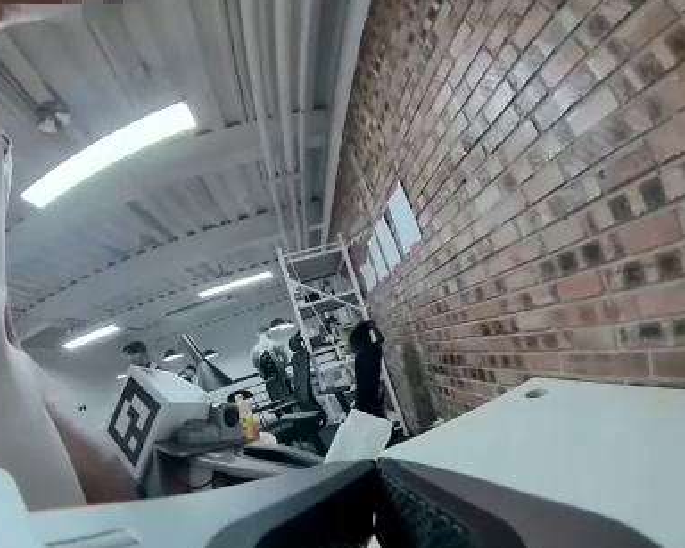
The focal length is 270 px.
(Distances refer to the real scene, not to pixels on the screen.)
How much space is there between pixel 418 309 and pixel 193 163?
2.115 meters

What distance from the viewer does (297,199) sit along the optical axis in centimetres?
308.4

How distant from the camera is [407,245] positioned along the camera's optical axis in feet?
4.316

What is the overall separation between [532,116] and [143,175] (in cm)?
262.9

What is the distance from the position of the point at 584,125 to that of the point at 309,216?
3500 millimetres

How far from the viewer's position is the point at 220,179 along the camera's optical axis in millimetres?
2811

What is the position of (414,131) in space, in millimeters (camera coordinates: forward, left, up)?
(992, -264, 562)

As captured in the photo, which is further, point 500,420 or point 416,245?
point 416,245

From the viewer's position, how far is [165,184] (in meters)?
2.156

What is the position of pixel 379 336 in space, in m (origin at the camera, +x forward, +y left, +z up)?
(1.531, -0.212, -0.363)

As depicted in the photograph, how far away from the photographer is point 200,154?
2123 millimetres

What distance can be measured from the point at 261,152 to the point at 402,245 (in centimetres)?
155.3

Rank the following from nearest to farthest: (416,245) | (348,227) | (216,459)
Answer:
(216,459) < (416,245) < (348,227)

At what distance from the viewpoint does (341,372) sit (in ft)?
7.975

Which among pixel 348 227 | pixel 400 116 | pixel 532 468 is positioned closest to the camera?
pixel 532 468

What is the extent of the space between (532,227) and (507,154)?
0.196 meters

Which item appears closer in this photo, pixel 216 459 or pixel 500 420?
pixel 216 459

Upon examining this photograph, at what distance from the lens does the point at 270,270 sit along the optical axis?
438.5cm

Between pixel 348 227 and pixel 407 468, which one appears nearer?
pixel 407 468

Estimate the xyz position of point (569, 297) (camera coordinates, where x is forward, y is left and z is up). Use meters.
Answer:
(0.487, -0.514, -0.032)

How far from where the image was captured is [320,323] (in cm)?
264.1

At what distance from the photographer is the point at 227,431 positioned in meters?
0.191

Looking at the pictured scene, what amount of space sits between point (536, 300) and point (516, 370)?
26.2 centimetres
